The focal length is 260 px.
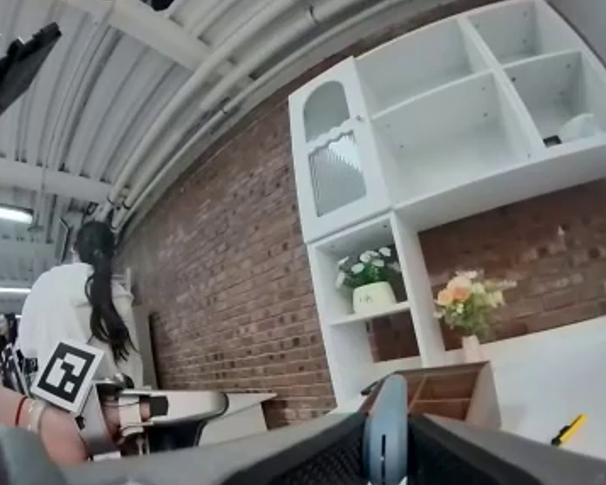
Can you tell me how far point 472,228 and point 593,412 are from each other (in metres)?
0.701

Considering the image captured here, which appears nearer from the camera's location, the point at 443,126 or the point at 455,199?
the point at 455,199

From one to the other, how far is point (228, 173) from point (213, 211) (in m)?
0.269

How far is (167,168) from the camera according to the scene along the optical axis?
2189 millimetres

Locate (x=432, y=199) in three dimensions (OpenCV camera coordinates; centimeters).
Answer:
(32.4, -12.2, 60.5)

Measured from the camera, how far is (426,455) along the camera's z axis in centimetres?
6.5

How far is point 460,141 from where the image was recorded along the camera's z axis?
30.59 inches

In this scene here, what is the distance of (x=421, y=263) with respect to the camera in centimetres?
73.6

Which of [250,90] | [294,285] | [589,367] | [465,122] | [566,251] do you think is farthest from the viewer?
[250,90]

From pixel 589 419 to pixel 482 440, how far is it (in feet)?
1.285

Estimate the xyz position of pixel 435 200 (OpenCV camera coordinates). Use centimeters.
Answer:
(33.8, -12.0, 61.1)

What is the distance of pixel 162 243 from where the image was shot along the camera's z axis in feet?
7.714

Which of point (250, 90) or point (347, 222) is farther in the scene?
point (250, 90)

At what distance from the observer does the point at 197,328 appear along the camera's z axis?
1747mm

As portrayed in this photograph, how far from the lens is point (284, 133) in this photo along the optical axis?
5.037ft

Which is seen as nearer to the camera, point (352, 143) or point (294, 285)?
point (352, 143)

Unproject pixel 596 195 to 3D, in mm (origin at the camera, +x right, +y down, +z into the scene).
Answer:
(937, -213, 491)

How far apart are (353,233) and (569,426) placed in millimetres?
660

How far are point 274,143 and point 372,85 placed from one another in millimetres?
754

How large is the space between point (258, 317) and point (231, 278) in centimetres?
32.8

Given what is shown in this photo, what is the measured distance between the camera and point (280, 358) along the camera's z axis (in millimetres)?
1222

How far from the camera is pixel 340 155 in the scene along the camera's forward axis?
79.9 centimetres

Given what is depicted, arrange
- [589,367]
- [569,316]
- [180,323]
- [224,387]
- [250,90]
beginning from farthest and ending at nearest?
[180,323] → [250,90] → [224,387] → [569,316] → [589,367]
